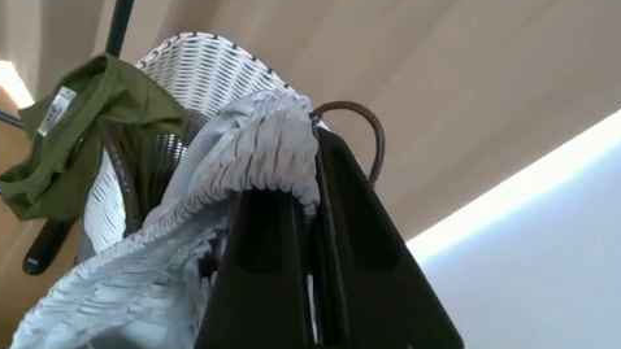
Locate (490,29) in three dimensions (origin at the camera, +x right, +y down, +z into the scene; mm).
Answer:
(305, -249, 740)

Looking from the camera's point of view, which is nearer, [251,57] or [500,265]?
[251,57]

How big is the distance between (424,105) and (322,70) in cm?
21.8

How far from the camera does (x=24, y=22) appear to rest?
2.581 feet

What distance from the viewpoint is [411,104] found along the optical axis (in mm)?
884

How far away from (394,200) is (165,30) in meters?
0.65

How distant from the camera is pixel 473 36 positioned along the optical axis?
755 millimetres

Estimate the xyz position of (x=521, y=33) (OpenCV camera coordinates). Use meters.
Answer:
(0.354, -0.240, 0.737)

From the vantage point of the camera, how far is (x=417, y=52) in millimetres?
795

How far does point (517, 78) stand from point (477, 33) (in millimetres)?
116

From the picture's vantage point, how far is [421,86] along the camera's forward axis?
0.85m

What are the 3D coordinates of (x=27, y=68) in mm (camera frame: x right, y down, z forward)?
(-617, -233, 852)

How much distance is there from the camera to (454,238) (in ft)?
3.29

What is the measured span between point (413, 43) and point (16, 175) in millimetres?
664

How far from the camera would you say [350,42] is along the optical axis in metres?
0.79

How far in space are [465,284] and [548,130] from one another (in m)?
0.35

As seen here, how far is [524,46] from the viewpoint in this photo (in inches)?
29.54

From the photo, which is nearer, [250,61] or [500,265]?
[250,61]

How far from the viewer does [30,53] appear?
2.762 ft

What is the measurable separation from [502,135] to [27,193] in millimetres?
814

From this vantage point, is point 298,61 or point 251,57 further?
point 298,61
